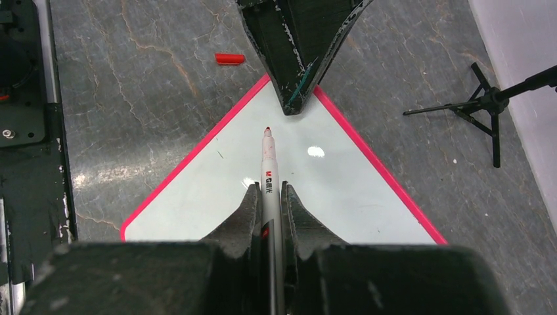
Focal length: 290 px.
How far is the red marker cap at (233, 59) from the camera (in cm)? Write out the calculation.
Real size ≈ 4.1 cm
Opposite edges: (215, 58), (244, 60)
Size in pixels = √((244 − 215)² + (60 − 58)²) = 29 px
Distance = focal length × real size ÷ size in pixels = 290 × 4.1 ÷ 29 = 41.0 cm
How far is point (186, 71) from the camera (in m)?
0.40
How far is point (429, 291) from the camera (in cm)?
3.2
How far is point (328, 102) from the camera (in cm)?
20.4
